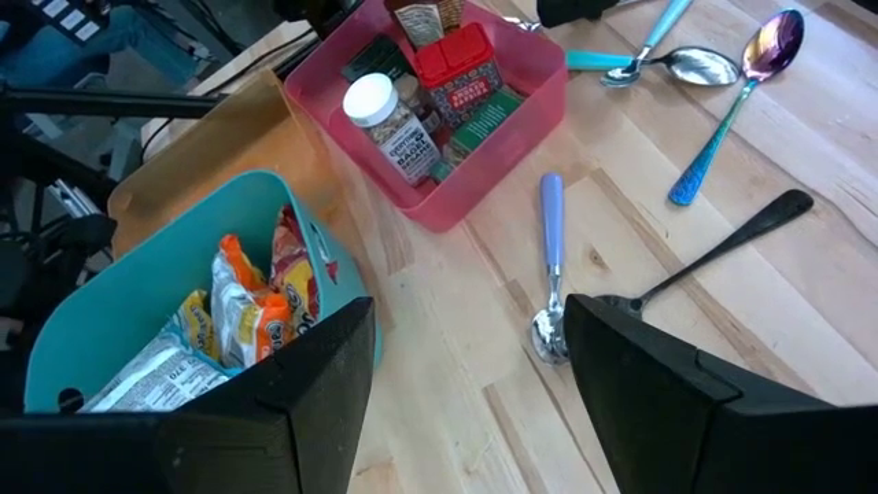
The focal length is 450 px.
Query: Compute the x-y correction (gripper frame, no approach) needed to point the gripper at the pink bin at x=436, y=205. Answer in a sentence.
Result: The in-plane displacement from the gripper axis to the pink bin at x=436, y=205 amounts to 0.4 inches to the left and 1.6 inches down.
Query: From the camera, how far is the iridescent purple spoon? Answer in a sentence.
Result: Its depth is about 13.4 inches.
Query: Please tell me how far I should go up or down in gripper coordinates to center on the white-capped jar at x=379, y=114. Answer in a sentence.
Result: The gripper's vertical error to the white-capped jar at x=379, y=114, expressed in its own frame, is 1.1 inches up.
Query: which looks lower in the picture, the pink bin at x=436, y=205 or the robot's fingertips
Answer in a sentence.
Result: In the picture, the robot's fingertips appear lower than the pink bin at x=436, y=205.
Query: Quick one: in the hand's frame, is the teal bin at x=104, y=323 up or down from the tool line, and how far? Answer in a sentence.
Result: The up/down move of the end effector in its own frame that lines it up with the teal bin at x=104, y=323 is 6.1 inches down.
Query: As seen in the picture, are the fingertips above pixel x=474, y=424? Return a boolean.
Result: True.
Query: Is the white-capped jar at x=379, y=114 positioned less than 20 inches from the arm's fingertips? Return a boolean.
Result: true
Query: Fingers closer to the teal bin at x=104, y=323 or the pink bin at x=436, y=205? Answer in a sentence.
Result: It would be the pink bin.
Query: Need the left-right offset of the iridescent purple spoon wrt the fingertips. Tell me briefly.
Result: For the iridescent purple spoon: 9.9 inches to the right.
